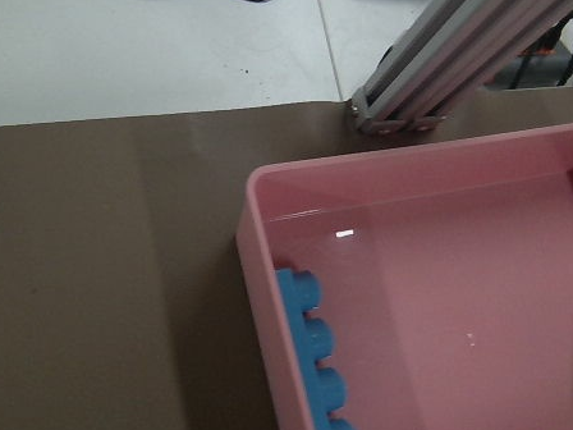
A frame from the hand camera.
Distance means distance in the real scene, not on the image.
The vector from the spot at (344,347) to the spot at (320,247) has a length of 7.1 cm.
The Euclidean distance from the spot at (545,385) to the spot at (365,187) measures 20.1 cm.
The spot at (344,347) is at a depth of 41.8 cm.
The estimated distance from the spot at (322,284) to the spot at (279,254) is 3.8 cm.
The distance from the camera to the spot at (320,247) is 43.1 cm.
